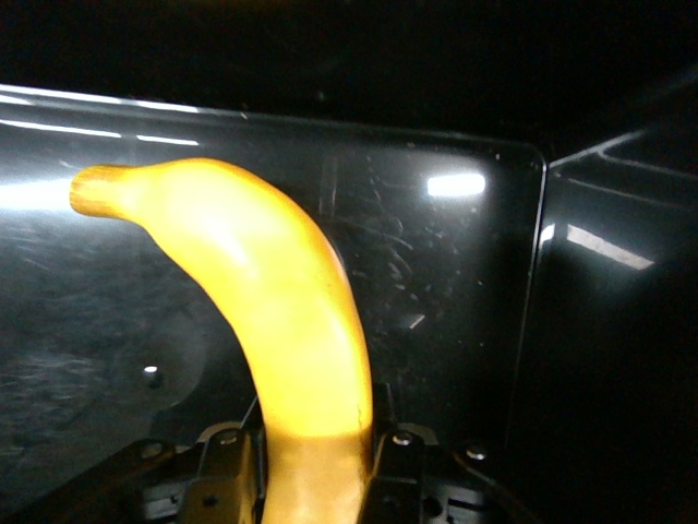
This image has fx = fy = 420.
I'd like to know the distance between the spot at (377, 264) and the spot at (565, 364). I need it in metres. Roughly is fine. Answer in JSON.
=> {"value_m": 0.08}
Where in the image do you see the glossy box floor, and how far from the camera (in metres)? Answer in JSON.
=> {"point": [458, 307], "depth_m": 0.17}
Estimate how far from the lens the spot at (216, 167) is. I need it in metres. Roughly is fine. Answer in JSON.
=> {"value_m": 0.11}
